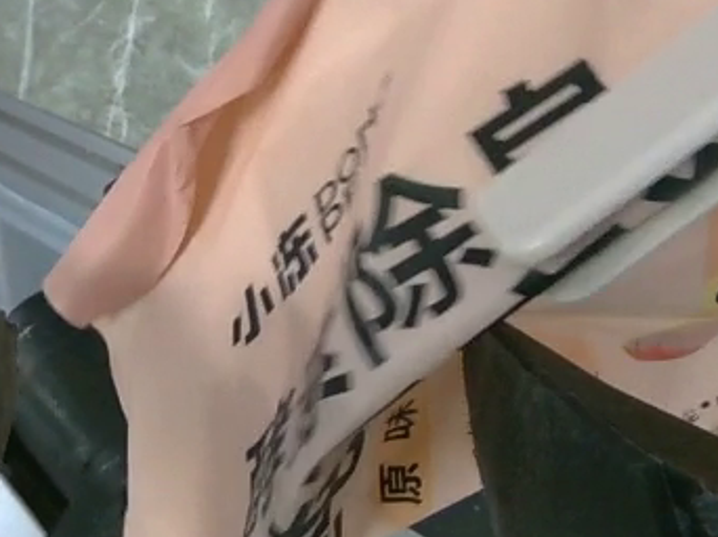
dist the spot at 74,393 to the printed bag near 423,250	18.5 cm
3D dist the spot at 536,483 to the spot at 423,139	4.9 cm
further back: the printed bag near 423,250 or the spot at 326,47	the spot at 326,47
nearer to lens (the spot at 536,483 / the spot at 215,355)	the spot at 536,483
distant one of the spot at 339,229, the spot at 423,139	the spot at 339,229
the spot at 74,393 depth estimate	26.3 cm
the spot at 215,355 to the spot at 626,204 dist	10.3 cm
